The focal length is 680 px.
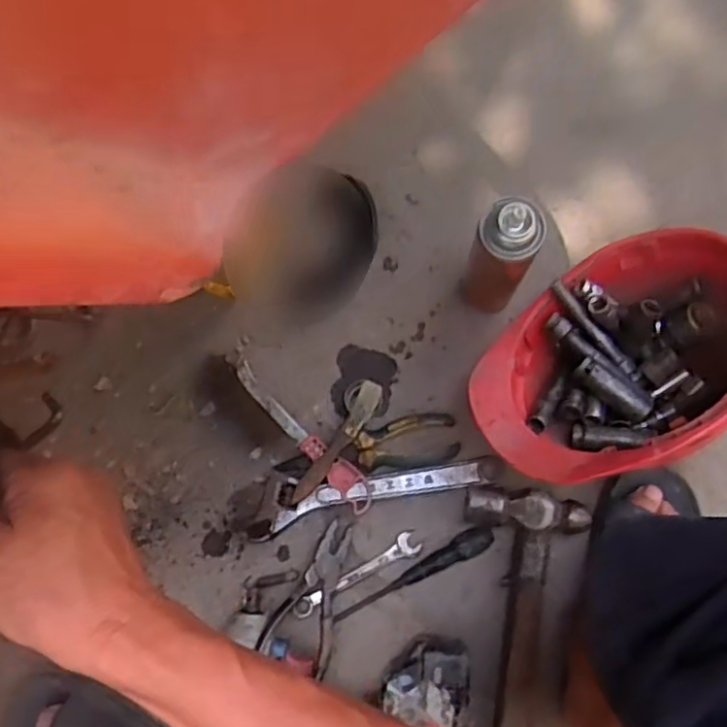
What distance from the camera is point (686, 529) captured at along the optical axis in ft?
1.305

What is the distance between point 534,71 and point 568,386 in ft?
1.308

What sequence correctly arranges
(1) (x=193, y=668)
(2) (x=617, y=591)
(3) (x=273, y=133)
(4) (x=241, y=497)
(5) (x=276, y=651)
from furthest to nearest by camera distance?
1. (4) (x=241, y=497)
2. (5) (x=276, y=651)
3. (2) (x=617, y=591)
4. (1) (x=193, y=668)
5. (3) (x=273, y=133)

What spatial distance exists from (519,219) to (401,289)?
0.219 metres

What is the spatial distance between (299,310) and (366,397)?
12.6cm

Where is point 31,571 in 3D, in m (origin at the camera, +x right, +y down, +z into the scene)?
(-0.155, 0.097, 0.320)

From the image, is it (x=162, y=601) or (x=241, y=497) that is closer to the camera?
(x=162, y=601)

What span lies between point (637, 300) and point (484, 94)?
0.312 m

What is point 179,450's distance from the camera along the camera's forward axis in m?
0.727

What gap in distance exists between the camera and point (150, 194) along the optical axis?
0.522 feet

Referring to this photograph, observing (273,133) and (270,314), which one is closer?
(273,133)

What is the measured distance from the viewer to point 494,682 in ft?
2.186

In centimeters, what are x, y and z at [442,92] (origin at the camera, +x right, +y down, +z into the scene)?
(9.3, -31.8, 79.7)

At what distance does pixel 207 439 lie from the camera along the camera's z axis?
72.9cm

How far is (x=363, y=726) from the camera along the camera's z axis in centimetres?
31.5

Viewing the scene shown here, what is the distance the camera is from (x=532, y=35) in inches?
31.95

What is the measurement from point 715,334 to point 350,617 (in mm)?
461

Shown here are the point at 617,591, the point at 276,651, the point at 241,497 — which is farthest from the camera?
the point at 241,497

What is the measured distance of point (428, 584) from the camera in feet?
2.323

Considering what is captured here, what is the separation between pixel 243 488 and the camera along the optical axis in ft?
2.335

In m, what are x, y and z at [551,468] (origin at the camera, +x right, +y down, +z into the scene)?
(0.167, 0.093, 0.595)

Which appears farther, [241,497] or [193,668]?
[241,497]

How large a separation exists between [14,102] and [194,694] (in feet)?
0.894
